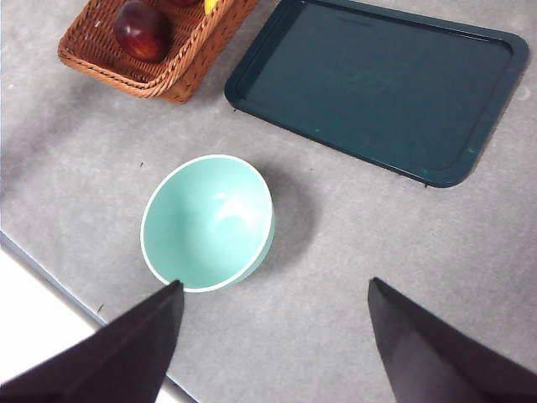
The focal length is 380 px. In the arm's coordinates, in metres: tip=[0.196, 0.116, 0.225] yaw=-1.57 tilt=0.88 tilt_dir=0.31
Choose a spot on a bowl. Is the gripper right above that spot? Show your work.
Bowl: pixel (207, 230)
Where the gripper would land: (360, 347)
Offset right in the image ≈ -0.138 m
Offset up in the image ≈ 0.108 m
Image right, in the arm's axes = (cos(yaw), sin(yaw)) = (cos(-1.57), sin(-1.57)) = (0.001, -1.000)
Image up, in the arm's axes = (-sin(yaw), cos(yaw)) = (1.000, 0.001)
Move = offset right * image right + offset up * image up = -0.138 * (0.001, -1.000) + 0.108 * (1.000, 0.001) = (0.108, 0.138) m
Goal = tip + move = (0.196, 0.116) + (0.108, 0.138) = (0.304, 0.254) m
Length of the move = sqrt(0.108^2 + 0.138^2) = 0.175 m
Lined up (within 0.02 m)? 0.175 >= 0.02, so no
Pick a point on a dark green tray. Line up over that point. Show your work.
Dark green tray: pixel (404, 91)
Where the gripper would land: (360, 347)
Offset right in the image ≈ 0.062 m
Offset up in the image ≈ 0.224 m
Image right, in the arm's axes = (cos(yaw), sin(yaw)) = (cos(-1.57), sin(-1.57)) = (0.001, -1.000)
Image up, in the arm's axes = (-sin(yaw), cos(yaw)) = (1.000, 0.001)
Move = offset right * image right + offset up * image up = 0.062 * (0.001, -1.000) + 0.224 * (1.000, 0.001) = (0.224, -0.062) m
Goal = tip + move = (0.196, 0.116) + (0.224, -0.062) = (0.420, 0.054) m
Length of the move = sqrt(0.224^2 + (-0.062)^2) = 0.232 m
Lined up before the move (within 0.02 m)? 0.232 >= 0.02, so no
